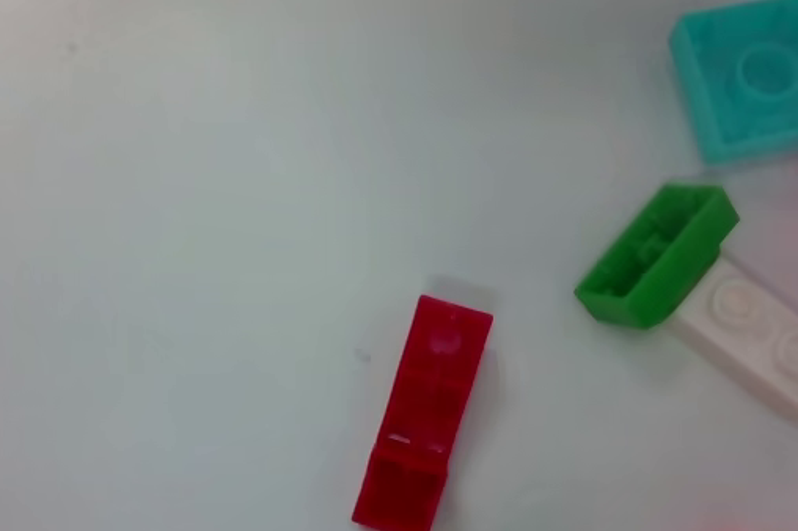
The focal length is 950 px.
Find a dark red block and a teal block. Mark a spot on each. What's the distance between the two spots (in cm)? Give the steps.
Dark red block: at (424, 417), depth ≈ 19.4 cm
Teal block: at (743, 58), depth ≈ 20.5 cm
Difference in the image plane ≈ 10.2 cm
Depth difference = 20.5 − 19.4 = 1.1 cm
Total distance = √(difference in the image plane² + depth difference²) = √(10.2² + 1.1²) = 10.3 cm
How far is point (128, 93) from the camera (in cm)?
22.1
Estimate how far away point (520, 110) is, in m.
0.216
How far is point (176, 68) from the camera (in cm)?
22.2
